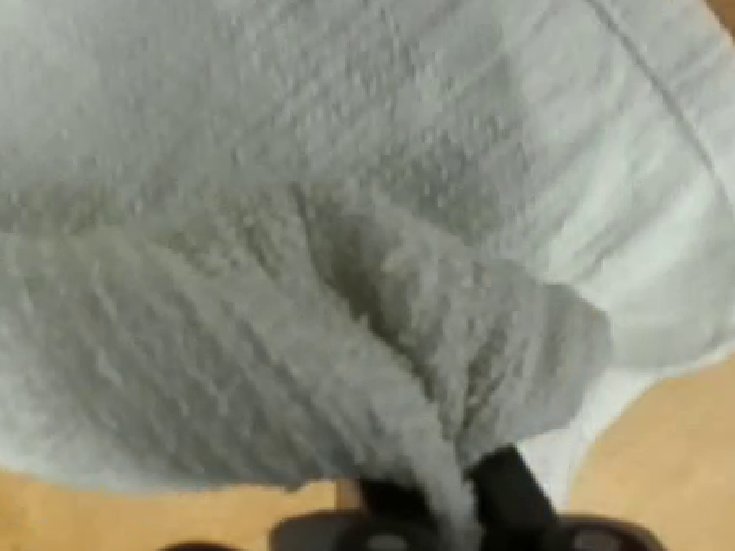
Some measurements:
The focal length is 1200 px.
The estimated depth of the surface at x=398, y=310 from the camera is 15.9cm.
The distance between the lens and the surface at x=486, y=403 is 15.8cm.
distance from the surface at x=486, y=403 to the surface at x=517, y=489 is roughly 1.5cm
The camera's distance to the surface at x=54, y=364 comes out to 15.4cm.
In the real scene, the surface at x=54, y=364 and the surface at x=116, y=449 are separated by 1.4cm, point to point.
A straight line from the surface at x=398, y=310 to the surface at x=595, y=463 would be 18.2cm long.
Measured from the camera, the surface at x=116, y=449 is 15.4cm away.
